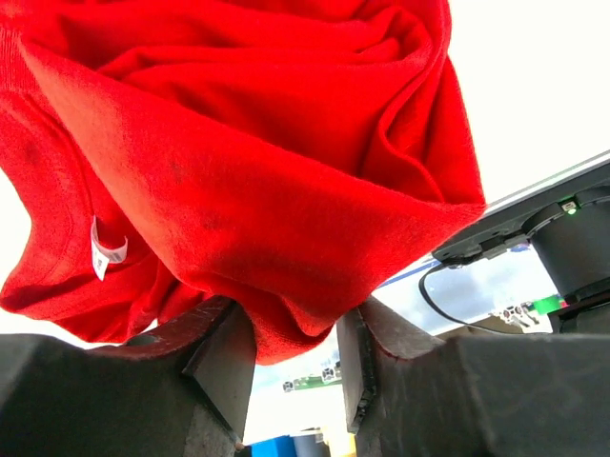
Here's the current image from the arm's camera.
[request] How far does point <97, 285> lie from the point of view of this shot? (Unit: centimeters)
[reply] 21.9
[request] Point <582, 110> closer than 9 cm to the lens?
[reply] No
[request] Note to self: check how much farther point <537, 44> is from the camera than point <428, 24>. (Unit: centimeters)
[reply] 3.0
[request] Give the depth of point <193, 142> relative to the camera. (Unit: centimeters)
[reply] 8.5
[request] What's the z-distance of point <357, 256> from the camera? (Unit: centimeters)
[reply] 9.9
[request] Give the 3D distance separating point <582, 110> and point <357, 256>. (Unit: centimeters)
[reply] 16.9
